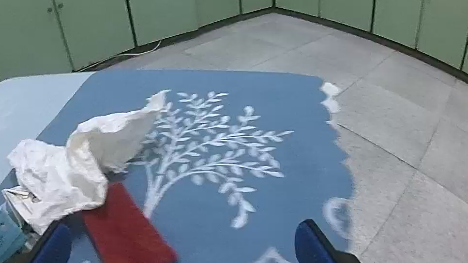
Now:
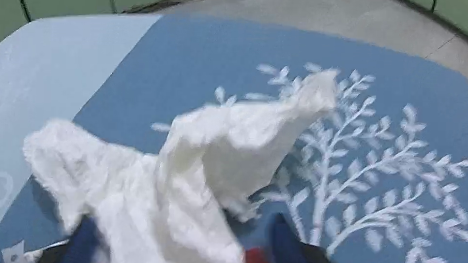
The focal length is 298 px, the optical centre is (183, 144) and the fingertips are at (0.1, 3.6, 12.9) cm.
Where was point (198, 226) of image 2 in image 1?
[84, 167]
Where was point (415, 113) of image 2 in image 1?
[253, 110]
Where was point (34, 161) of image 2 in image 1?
[11, 158]
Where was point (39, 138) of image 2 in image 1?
[15, 149]
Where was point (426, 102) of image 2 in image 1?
[270, 101]
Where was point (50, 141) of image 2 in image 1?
[20, 147]
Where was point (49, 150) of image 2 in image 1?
[19, 151]
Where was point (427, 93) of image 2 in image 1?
[275, 95]
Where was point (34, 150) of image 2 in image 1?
[12, 153]
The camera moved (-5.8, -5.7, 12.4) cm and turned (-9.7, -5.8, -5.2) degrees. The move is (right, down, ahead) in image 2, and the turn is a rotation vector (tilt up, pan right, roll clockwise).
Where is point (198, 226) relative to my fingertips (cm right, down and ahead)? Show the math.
In image 1: (84, 167)
Lens distortion: small
Corrected for the turn = (84, 167) rotated by (9.7, 5.8, 5.2) degrees = (117, 109)
Parallax in y = 109 - 226 = -117 px
Pixels from centre = 109 - 144 = -35 px
Depth = (focal length × move down - pixels from centre × move ahead) / parallax = (298 × (-5.7) - (-35) × 12.4) / (-117) = (-1698.6 - (-434)) / (-117) = -1264.6 / (-117) = 10.8 cm
Right of the camera = (x - centre x) × depth / focal length = (198 - 183) × 10.8 / 298 = 0.5 cm
Down from the camera = (y - centre y) × depth / focal length = (226 - 144) × 10.8 / 298 = 3.0 cm
Offset = (right, down, depth) - fingertips = (0.5, 3.0, 10.8) - (0.1, 3.6, 12.9) = (0.4, -0.6, -2.1) cm
Between the fingers? maybe
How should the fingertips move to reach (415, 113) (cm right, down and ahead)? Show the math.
In image 1: (253, 110)
Lens distortion: too large to triangulate
Estimated depth ≈ 16.7 cm
Right of the camera ≈ 16.9 cm
Down from the camera ≈ -2.3 cm
Offset = (right, down, depth) - fingertips = (16.9, -2.3, 16.7) - (0.1, 3.6, 12.9) = (16.8, -5.9, 3.8) cm
Between the fingers? no
